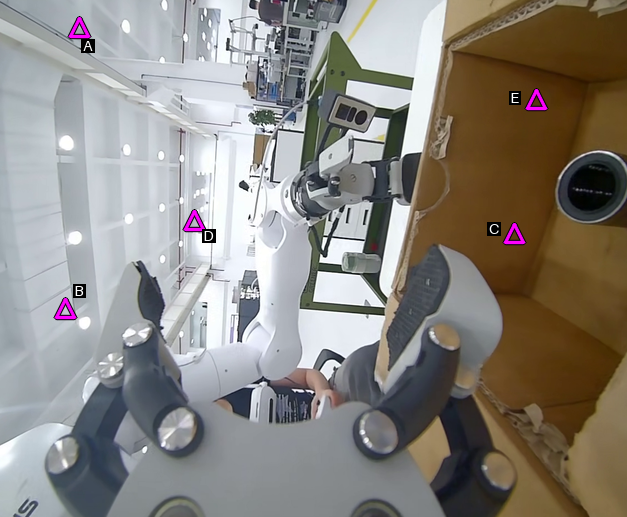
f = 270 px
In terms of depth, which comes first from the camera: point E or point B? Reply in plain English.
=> Closer: point E
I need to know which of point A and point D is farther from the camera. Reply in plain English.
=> Point D lies farther out.
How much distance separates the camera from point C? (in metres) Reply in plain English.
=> Depth: 0.29 metres.
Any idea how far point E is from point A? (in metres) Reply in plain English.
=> They're about 5.36 metres apart.
